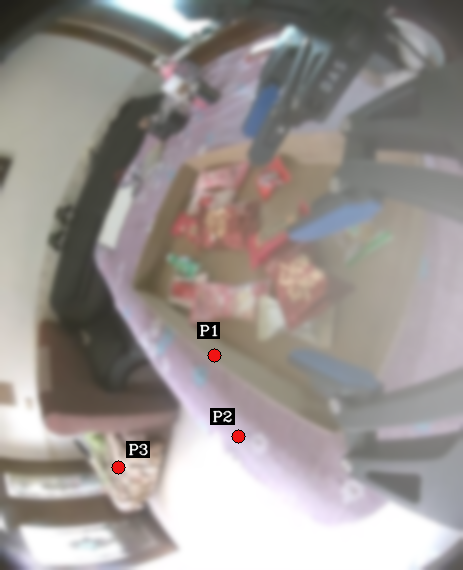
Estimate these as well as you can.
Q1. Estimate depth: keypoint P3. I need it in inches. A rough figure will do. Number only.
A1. 43

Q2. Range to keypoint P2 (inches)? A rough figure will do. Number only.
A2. 7

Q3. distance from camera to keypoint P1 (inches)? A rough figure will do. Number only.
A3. 7

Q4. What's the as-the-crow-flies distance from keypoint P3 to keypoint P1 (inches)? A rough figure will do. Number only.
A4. 70

